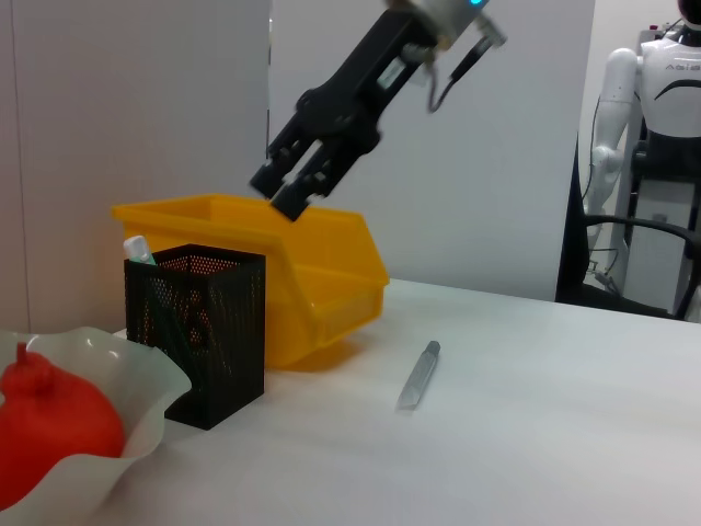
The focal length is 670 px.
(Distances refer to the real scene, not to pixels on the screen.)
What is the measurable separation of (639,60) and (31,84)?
1991 millimetres

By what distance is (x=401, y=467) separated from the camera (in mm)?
418

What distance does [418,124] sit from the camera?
848 mm

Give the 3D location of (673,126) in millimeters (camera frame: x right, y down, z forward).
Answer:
(1025, -433, 2099)

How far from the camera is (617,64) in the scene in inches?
82.83

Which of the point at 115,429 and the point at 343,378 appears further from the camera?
the point at 343,378

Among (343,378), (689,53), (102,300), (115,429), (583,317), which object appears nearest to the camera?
(115,429)

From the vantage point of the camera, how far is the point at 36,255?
57.9cm

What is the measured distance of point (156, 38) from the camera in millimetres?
673

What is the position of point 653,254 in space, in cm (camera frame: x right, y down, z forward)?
(106.2, -3.7, 231.0)

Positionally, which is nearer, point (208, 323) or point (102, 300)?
point (208, 323)

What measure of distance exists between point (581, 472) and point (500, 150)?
0.492 meters

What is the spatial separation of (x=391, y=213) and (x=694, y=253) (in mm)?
1139

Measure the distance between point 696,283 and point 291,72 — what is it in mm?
1267

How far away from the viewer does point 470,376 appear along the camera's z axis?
56.6 cm

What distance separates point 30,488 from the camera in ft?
1.118

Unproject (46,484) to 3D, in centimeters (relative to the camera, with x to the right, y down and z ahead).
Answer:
(-13.1, 9.7, 29.6)

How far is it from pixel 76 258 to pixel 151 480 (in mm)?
296

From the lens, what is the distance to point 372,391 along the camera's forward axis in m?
0.525

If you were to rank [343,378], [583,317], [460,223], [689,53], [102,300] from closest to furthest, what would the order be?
[343,378] < [102,300] < [583,317] < [460,223] < [689,53]

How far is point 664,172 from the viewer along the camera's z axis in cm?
220.0

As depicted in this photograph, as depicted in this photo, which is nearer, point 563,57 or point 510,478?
point 510,478

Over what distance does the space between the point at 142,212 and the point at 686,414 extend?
1.535ft
